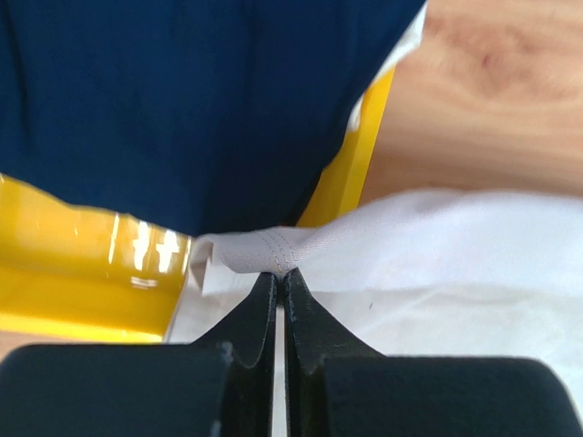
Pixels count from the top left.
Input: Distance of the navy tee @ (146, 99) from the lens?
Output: It's 19.7 cm away.
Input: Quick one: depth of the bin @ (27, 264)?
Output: Estimated at 27.2 cm.
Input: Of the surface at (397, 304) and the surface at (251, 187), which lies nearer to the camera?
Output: The nearer one is the surface at (251, 187).
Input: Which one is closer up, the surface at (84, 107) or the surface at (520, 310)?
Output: The surface at (84, 107) is in front.
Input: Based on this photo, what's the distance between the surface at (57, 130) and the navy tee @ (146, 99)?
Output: Best guess: 4.4 cm.
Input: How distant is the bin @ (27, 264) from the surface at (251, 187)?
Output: approx 17.3 cm
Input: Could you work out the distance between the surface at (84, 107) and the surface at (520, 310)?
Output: Close to 40.3 cm.
